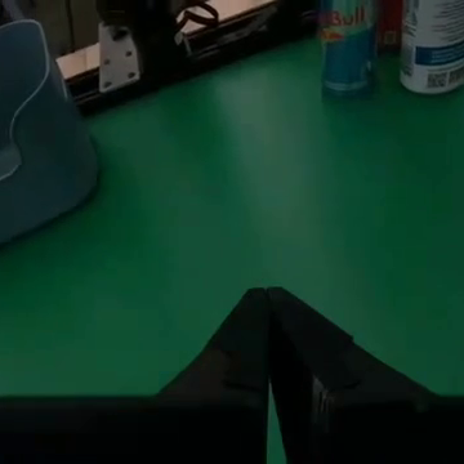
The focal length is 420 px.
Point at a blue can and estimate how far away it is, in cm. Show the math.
Pixel: (347, 47)
Opposite edges: (322, 48), (375, 48)
Size in pixels = 375 - 322 = 53 px
Physical size: about 4.6 cm
Distance = focal length * physical size / size in pixels = 420 * 4.6 / 53 = 36.5 cm
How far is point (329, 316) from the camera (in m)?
0.273
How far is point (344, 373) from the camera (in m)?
0.063
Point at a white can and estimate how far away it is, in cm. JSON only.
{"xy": [441, 38], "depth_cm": 32.4}
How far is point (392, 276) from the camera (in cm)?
27.8
